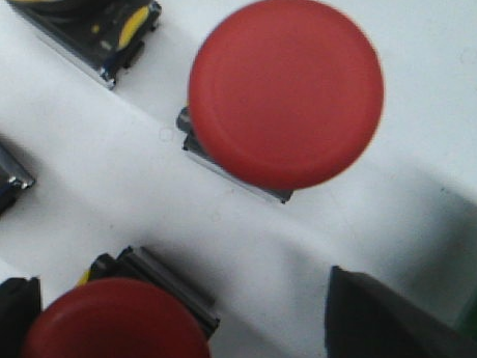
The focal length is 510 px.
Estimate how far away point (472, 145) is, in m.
0.17
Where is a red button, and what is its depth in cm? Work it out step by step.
Location: (286, 88)
Edges: (189, 93), (383, 93)
Apparent size = 383 - 189 = 194 px
Physical size ≈ 3.8 cm
Depth = focal length × physical size / apparent size = 510 × 3.8 / 194 = 10.0 cm
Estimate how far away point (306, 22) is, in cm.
10.0
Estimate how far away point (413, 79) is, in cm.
17.5
